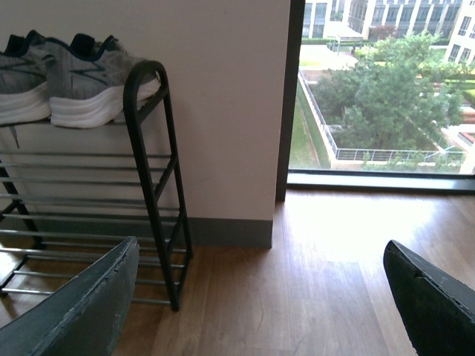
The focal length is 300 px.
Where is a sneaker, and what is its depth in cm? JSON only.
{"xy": [24, 90], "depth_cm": 44.5}
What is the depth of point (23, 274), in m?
0.83
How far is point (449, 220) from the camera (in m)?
1.03
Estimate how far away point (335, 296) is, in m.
0.78
